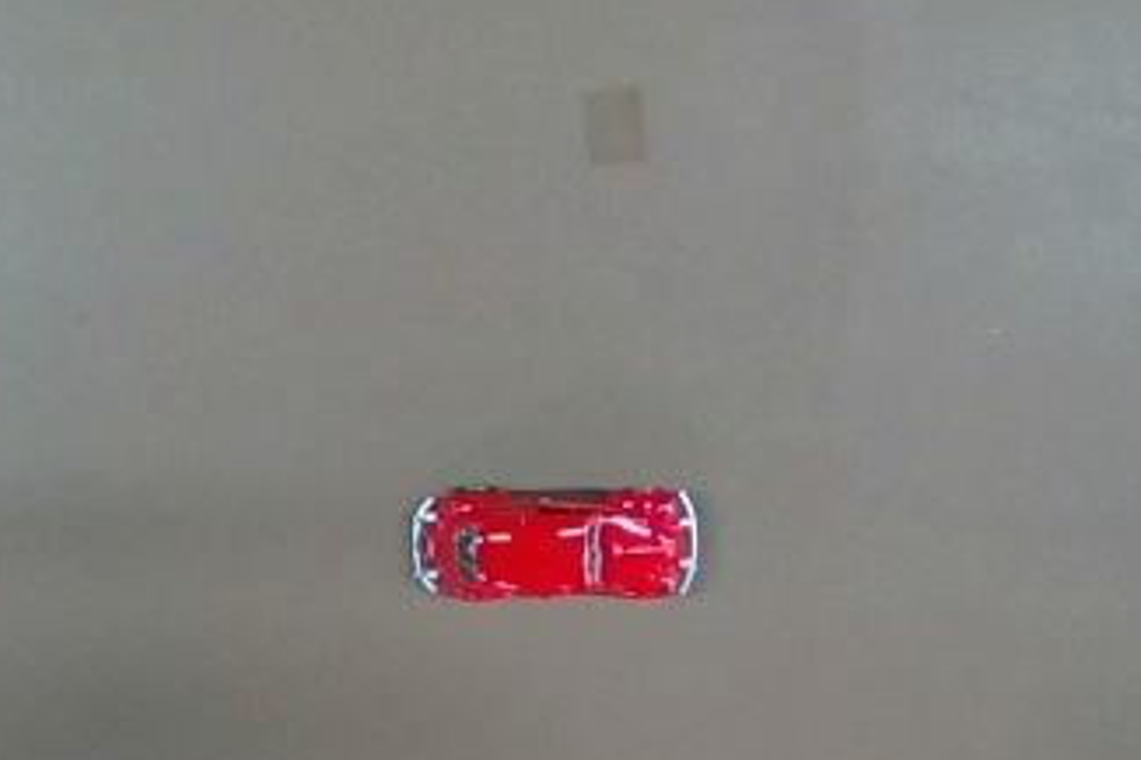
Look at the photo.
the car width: 4.3 cm
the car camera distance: 55.0 cm
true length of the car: 11.8 cm
